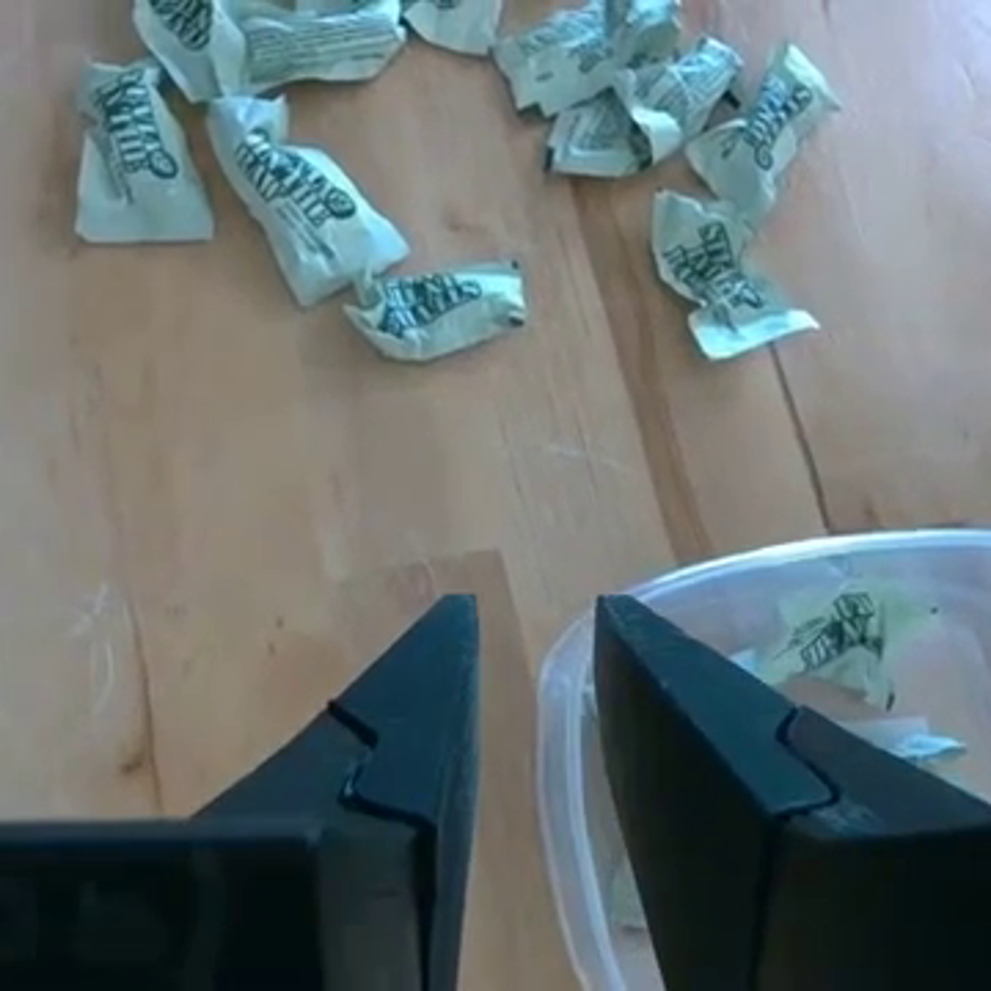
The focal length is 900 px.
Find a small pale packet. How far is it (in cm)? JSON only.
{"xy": [141, 196], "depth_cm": 22.3}
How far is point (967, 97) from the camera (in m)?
0.279
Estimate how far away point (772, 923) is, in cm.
6.3
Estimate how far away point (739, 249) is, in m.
0.244
